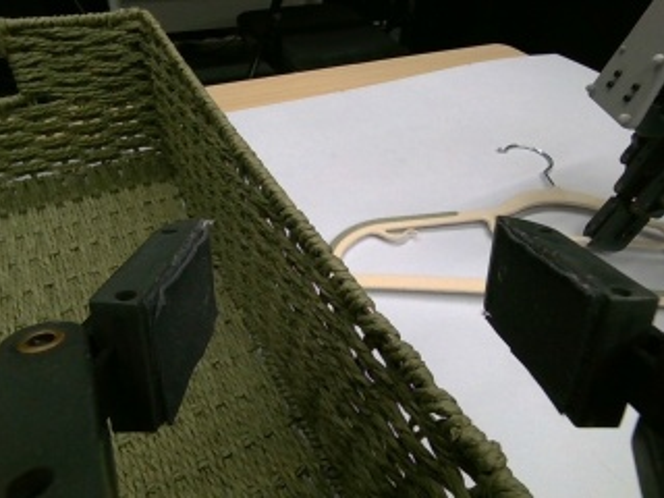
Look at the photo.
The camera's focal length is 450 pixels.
**Is the point at <660, 208> less than 0.13m from the camera? Answer yes or no.**
no

**Tell me the distance from the viewpoint to the point at <513, 333>.**
Depth: 0.096m.

**Am I right that the point at <285, 289> is closer to the camera than the point at <142, 73>, or not? Answer yes or no.**
yes

**The point at <54, 374> is how far from the camera?**
Maybe 0.061m.

